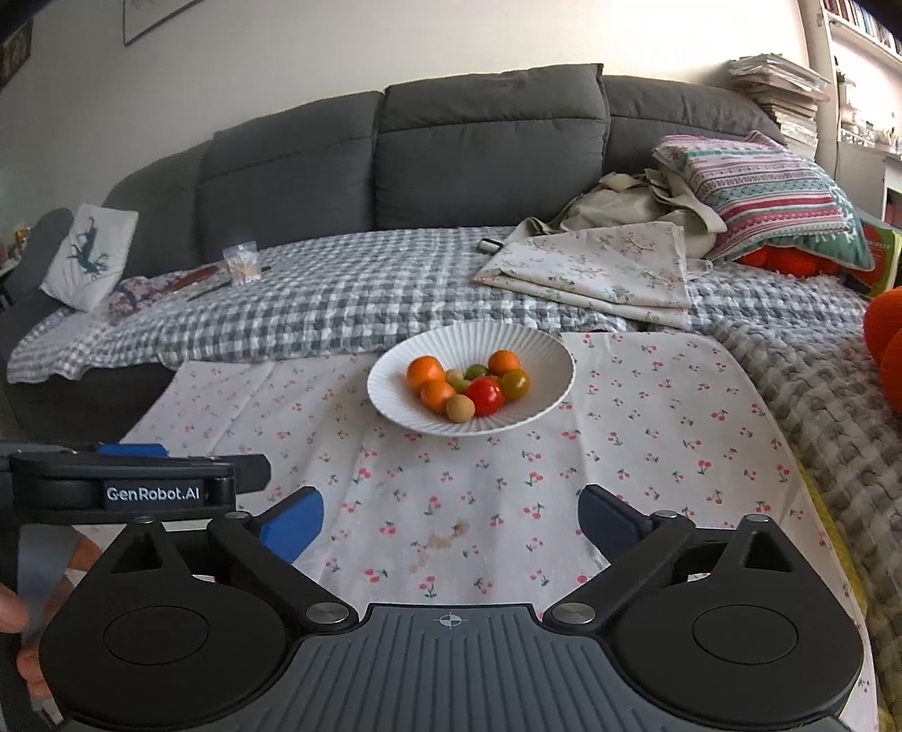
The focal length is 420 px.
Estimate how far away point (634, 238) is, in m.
0.608
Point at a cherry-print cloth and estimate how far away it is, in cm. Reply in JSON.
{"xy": [662, 420], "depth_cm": 38.0}
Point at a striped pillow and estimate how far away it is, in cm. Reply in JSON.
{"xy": [765, 191], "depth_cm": 50.3}
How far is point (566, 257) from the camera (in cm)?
65.0
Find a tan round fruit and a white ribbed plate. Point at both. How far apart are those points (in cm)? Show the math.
Tan round fruit: pixel (458, 407), depth: about 39.0 cm
White ribbed plate: pixel (461, 344), depth: about 51.3 cm
Gap in the image plane: about 7.3 cm
Depth gap = 51.3 - 39.0 = 12.3 cm
Straight-line distance = sqrt(gap in the image plane^2 + depth gap^2) = sqrt(7.3^2 + 12.3^2) = 14.3 cm
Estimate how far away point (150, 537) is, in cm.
6.9
